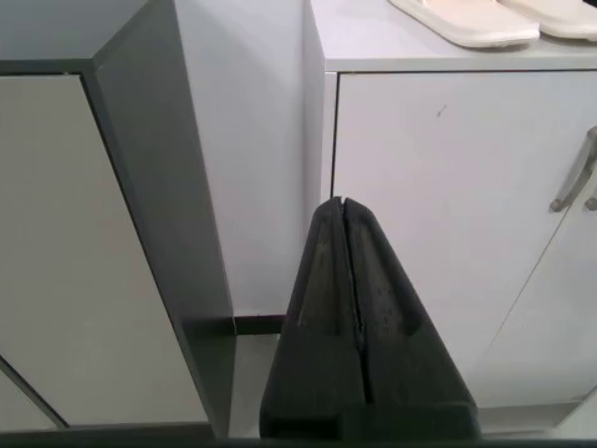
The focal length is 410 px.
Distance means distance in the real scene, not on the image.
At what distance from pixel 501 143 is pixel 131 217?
0.321m

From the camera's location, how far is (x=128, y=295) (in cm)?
44.0

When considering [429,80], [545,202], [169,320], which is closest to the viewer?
[429,80]

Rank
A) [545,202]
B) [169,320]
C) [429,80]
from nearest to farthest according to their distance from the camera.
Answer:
1. [429,80]
2. [545,202]
3. [169,320]

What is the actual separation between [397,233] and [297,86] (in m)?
0.272

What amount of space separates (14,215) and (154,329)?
0.637 feet

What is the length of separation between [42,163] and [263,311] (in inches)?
24.22

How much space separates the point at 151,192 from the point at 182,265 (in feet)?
0.437

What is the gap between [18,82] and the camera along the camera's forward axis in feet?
0.929

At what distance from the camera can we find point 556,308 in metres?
0.486

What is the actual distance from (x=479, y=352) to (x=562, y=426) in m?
0.400

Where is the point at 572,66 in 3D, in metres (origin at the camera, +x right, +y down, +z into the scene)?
(0.192, -0.110, 0.279)

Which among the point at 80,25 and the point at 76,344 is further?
the point at 76,344

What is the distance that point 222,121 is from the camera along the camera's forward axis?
1.904ft

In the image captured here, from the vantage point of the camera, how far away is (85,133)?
0.311m

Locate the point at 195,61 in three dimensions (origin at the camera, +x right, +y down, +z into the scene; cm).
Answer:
(-13.0, -20.7, 52.6)

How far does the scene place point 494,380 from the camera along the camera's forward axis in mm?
614

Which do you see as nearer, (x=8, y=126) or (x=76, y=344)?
(x=8, y=126)

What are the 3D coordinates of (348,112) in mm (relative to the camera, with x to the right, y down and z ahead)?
(37, -82, 301)

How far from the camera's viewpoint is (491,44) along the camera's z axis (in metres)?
0.277

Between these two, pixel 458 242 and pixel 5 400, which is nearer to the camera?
pixel 458 242

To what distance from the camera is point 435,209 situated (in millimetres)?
368

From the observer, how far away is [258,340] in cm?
92.0
